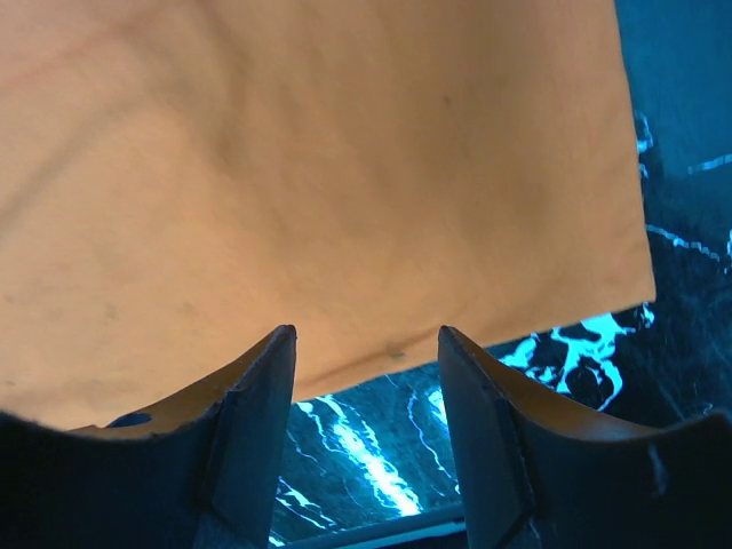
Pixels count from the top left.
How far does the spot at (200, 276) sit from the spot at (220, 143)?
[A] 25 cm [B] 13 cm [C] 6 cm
[C]
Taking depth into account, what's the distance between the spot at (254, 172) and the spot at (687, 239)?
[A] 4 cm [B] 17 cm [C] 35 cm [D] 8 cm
[B]
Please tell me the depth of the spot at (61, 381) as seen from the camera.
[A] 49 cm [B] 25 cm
[B]
